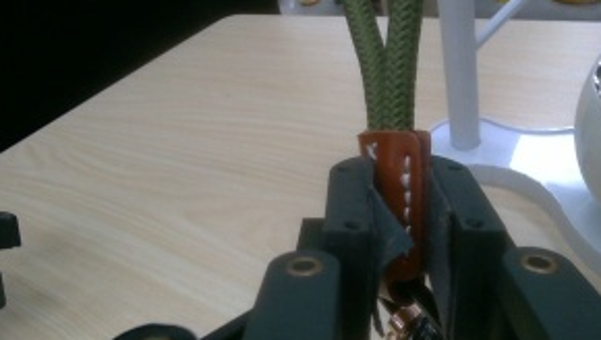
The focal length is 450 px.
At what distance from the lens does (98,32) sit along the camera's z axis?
3.532 ft

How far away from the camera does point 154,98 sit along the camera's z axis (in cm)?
51.6

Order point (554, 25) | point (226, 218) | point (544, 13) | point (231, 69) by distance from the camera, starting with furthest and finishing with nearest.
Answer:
point (544, 13), point (231, 69), point (554, 25), point (226, 218)

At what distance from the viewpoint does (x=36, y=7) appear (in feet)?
3.184

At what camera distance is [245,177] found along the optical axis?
0.357m

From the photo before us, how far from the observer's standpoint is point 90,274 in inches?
12.55

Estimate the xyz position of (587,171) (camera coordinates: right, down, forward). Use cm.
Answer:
(13.0, 0.1, 19.0)

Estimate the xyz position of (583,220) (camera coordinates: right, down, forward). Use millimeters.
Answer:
(145, 26, 216)

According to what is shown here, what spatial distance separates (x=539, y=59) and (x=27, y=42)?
0.977 meters

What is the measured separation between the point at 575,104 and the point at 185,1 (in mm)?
1103

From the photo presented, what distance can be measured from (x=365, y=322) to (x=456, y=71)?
0.720ft

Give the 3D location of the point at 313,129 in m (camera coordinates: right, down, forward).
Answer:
(0.012, -0.034, 0.383)

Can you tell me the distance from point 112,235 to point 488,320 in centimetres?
31.8

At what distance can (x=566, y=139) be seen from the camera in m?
0.264

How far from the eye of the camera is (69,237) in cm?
35.7

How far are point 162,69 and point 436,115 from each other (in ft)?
1.198

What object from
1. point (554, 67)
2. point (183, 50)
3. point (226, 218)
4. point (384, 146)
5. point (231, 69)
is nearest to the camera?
point (384, 146)

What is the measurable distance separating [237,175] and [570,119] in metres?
0.255

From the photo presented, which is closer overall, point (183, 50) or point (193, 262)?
point (193, 262)

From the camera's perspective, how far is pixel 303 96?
43.3 centimetres

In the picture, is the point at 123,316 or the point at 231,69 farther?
the point at 231,69

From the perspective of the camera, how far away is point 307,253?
7.5 centimetres

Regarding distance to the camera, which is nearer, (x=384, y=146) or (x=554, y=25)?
(x=384, y=146)
